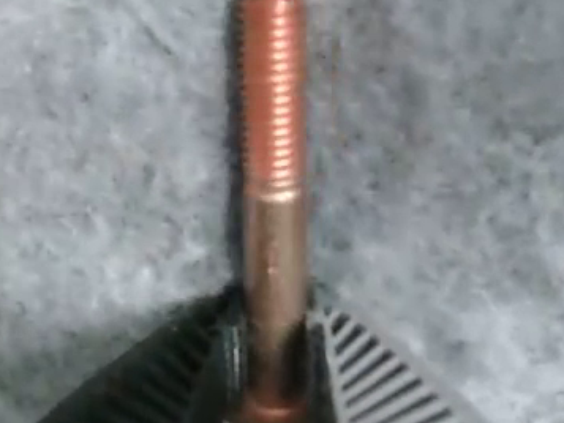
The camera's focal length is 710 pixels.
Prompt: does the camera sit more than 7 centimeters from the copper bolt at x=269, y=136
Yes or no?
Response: Yes.

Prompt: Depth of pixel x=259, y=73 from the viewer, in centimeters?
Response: Pixel x=259, y=73 sits about 9.3 centimeters away.

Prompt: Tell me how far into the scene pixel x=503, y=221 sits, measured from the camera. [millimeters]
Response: Maybe 105 millimeters.

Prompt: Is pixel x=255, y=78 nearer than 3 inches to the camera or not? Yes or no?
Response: No.

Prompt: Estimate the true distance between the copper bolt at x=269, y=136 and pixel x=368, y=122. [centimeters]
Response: roughly 1.4 centimeters

